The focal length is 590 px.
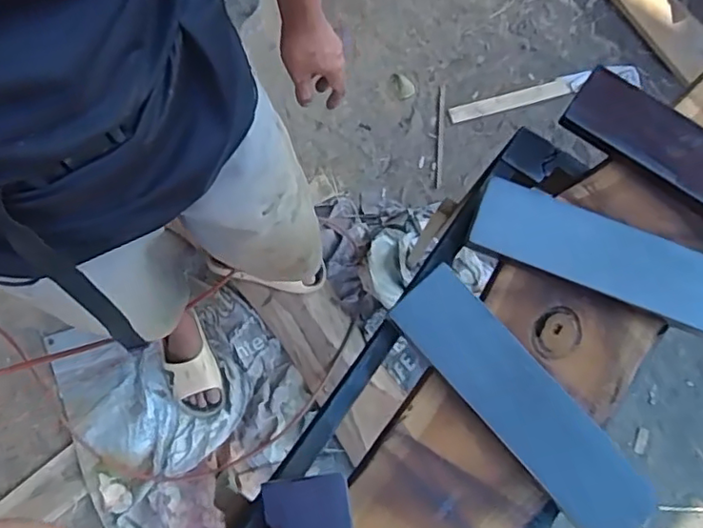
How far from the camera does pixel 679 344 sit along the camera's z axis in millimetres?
1389

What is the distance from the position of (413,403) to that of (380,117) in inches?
42.10

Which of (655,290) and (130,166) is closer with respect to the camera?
(130,166)

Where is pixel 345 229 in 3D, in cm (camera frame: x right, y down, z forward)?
(-1.7, -8.2, 142.4)

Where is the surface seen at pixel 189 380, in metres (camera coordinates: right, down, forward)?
(-0.360, 0.259, 1.278)

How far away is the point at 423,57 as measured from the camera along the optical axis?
1.566m

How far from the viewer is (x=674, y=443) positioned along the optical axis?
53.13 inches

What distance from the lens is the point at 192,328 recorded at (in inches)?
51.00

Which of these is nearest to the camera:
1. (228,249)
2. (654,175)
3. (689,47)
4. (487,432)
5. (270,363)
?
(487,432)

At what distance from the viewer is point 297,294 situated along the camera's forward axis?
1.330 meters

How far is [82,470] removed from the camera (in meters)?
1.217

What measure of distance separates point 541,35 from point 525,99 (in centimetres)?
18.3

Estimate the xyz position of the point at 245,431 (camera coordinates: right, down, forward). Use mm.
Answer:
(-237, 371, 1280)

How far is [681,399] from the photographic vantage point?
4.504ft

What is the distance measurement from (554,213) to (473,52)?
1.080 metres

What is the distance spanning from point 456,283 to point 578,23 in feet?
4.341

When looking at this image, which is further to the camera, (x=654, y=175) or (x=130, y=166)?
(x=654, y=175)

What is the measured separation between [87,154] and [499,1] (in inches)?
58.68

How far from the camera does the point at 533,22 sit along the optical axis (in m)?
1.620

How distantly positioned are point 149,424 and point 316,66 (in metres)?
0.918

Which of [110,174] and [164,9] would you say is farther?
[110,174]

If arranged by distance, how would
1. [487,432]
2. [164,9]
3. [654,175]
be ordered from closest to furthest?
[164,9], [487,432], [654,175]

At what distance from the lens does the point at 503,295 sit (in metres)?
0.617
